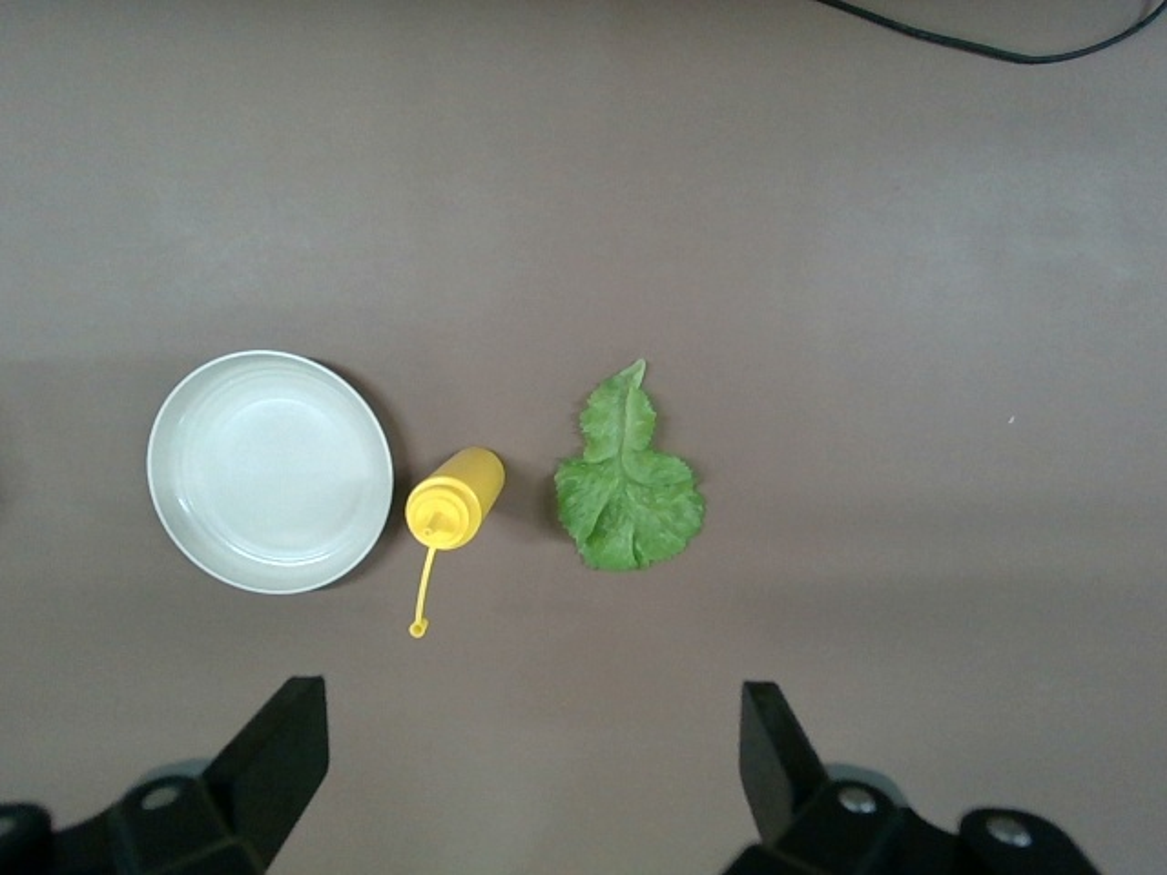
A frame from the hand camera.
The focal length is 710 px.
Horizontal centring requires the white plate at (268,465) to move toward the right.
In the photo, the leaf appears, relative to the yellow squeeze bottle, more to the right.
